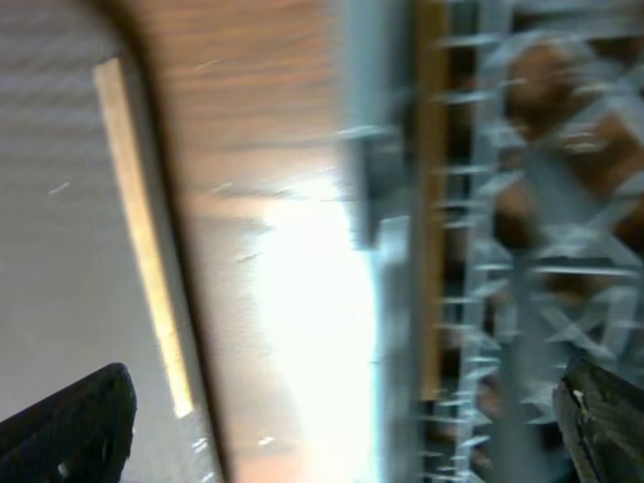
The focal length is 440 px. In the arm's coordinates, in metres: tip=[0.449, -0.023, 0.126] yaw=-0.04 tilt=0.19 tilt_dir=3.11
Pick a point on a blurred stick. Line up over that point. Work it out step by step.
Blurred stick: at (431, 230)
Where the gripper would land: (392, 197)
Offset right in the picture ≈ 0.019 m
Offset up in the picture ≈ -0.008 m
Picture right, in the arm's axes = (cos(yaw), sin(yaw)) = (cos(-0.04), sin(-0.04)) = (0.999, -0.040)
Picture up, in the arm's axes = (-sin(yaw), cos(yaw)) = (0.040, 0.999)
Move = offset right · picture right + offset up · picture up = 0.019 · (0.999, -0.040) + (-0.008) · (0.040, 0.999) = (0.019, -0.009) m
New position = tip + move = (0.449, -0.023) + (0.019, -0.009) = (0.468, -0.032) m
Distance to move = √(0.019² + (-0.009)²) = 0.021 m
Lined up to begin with (within 0.02 m)? 0.021 ≥ 0.02, so no
